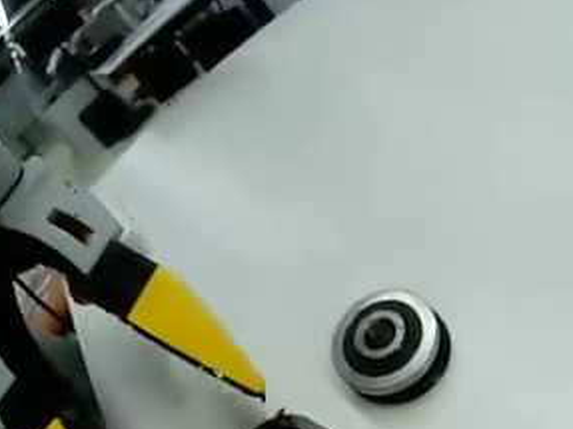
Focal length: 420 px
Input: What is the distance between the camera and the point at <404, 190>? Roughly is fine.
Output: Relative to the camera, the point at <404, 190> sits at a depth of 22 cm.
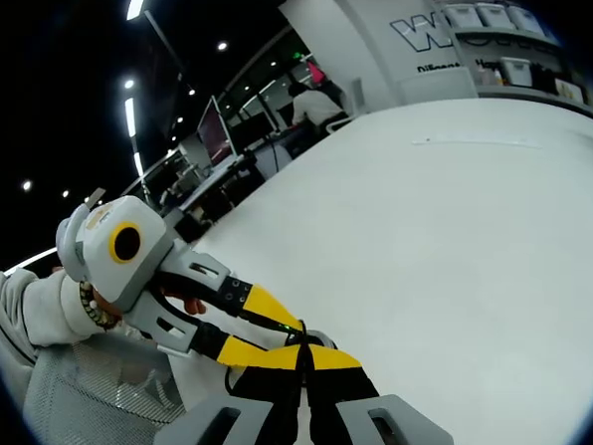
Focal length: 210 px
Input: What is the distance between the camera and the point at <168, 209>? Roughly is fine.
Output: Relative to the camera, the point at <168, 209> sits at a depth of 314 cm.
